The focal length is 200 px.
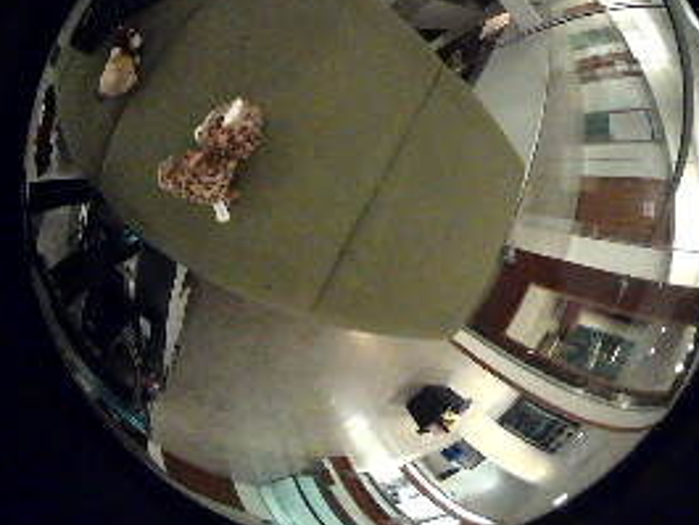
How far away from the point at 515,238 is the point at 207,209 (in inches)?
77.48

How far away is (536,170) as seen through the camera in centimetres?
122.1

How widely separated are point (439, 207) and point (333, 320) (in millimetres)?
374

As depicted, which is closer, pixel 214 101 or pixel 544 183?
pixel 214 101

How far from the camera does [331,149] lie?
0.325 meters

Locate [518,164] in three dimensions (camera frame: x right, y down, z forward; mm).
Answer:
(636, -317, 505)

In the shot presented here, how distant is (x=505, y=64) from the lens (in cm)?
159.0

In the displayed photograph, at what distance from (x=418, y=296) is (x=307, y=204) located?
1.238 feet

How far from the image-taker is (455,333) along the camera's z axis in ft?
2.240

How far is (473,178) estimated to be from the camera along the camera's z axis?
0.453 m

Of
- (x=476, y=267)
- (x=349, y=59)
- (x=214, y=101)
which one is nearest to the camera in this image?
(x=214, y=101)

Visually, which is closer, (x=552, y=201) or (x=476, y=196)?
(x=476, y=196)

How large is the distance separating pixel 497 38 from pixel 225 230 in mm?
6705

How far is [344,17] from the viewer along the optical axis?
7.86 inches

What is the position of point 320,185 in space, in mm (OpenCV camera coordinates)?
(-57, -138, 348)

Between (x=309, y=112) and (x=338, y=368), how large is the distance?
4.411 feet

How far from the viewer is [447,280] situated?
0.553 metres

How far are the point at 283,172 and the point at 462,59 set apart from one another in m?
6.951

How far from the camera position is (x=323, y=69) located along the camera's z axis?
25.4 cm

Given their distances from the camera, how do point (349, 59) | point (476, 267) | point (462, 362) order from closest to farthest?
point (349, 59)
point (476, 267)
point (462, 362)

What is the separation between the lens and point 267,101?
258 millimetres

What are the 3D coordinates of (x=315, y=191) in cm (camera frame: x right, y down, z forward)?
(-6.7, -12.8, 34.9)

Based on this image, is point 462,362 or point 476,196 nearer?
point 476,196
